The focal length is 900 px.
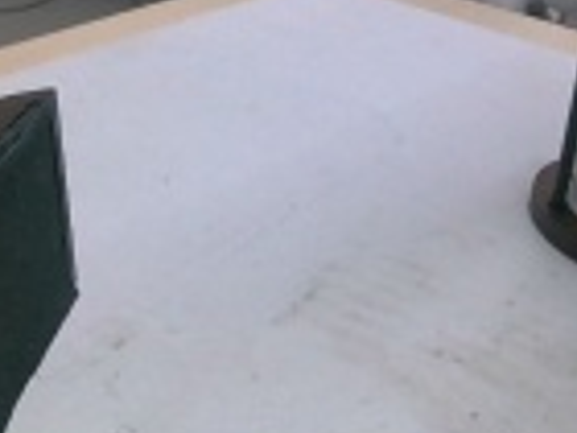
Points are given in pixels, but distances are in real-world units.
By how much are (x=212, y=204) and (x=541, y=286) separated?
147 millimetres

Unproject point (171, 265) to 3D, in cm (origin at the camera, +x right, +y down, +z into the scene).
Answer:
(-4.6, 1.9, 36.1)

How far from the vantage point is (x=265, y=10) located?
63.7 cm

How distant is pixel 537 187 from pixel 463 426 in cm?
16.0

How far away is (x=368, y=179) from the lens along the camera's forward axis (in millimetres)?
435

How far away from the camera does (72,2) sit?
2462 millimetres

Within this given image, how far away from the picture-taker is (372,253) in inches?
14.92

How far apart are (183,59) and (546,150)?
0.728ft

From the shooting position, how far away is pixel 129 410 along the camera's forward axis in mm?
293

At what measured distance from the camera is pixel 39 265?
0.093 metres

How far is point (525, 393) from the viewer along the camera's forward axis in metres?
0.313

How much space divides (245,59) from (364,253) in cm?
21.5

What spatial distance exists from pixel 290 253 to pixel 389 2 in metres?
0.360

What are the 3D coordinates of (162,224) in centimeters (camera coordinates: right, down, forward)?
(-5.3, 0.3, 38.8)

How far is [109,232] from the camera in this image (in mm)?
378

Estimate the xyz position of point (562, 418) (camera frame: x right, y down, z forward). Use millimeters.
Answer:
(93, 68, 304)

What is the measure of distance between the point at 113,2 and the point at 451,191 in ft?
7.267

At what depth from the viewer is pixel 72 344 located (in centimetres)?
31.8
